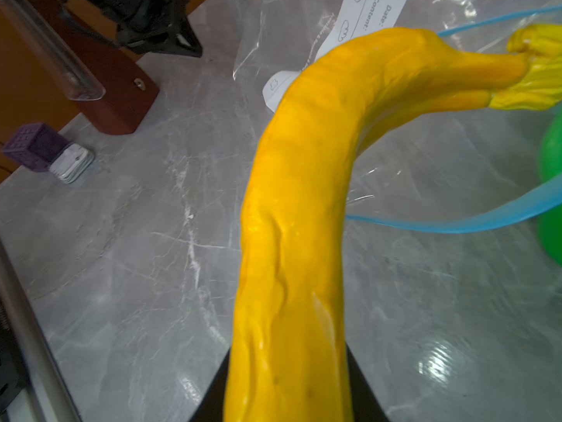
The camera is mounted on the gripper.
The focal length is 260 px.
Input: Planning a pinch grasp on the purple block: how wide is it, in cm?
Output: 7.7
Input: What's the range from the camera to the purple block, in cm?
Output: 42.5
